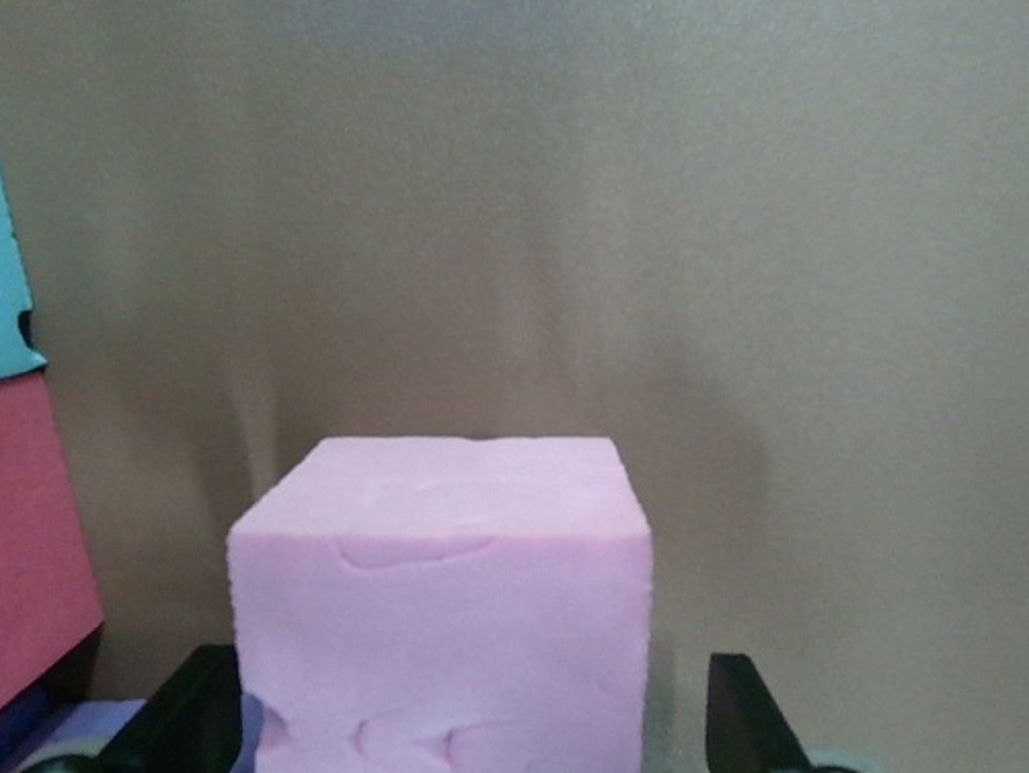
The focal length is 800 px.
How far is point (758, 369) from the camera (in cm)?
16.6
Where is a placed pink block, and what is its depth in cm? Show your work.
Pixel: (444, 595)
Edges: (241, 657), (645, 657)
Size in pixels = 645 − 241 = 404 px
Actual size ≈ 5.7 cm
Distance from the camera = focal length × actual size / size in pixels = 800 × 5.7 / 404 = 11.3 cm
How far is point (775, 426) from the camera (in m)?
0.169
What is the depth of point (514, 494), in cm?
12.4
